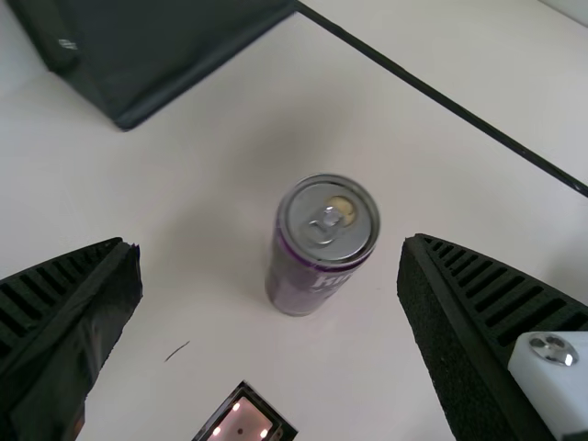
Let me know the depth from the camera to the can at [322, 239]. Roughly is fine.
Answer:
approx. 200 mm
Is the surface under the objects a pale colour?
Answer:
Yes, the surface is pale, close to white.
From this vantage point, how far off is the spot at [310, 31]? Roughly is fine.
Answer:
approx. 453 mm
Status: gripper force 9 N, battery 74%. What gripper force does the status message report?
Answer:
The reported gripper force is 9 N.
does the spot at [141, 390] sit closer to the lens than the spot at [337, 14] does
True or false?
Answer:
true
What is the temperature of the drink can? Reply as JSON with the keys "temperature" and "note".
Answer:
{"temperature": null, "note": "The can's temperature can't be told from a photo."}
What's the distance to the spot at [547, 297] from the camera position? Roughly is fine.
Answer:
approx. 79 mm
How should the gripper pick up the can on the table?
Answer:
Keep it upright and grip its sides gently, since it may be open and thin metal dents easily.
